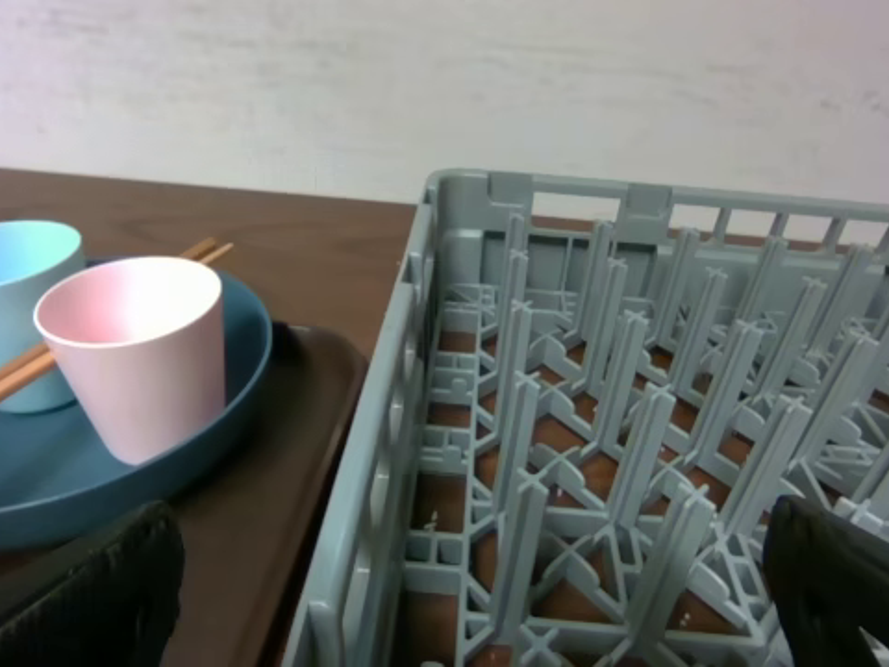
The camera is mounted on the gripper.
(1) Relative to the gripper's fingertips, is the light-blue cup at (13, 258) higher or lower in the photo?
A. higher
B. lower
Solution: A
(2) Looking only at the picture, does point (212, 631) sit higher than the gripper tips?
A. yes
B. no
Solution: B
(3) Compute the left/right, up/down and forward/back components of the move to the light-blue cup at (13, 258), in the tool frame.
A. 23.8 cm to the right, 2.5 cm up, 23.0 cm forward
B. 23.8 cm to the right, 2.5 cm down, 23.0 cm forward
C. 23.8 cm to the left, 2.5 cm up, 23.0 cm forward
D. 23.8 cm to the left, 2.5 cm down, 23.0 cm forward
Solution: D
